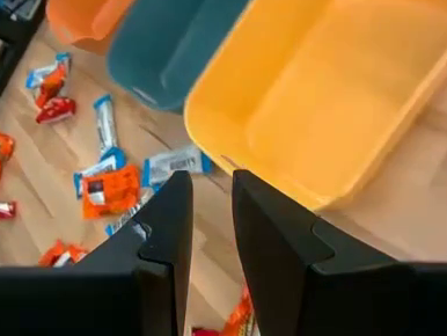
Operator: Figure out the distance from the fingertips to the yellow-orange bin at (360,58). (in inches) Number only.
Robot: 9.8
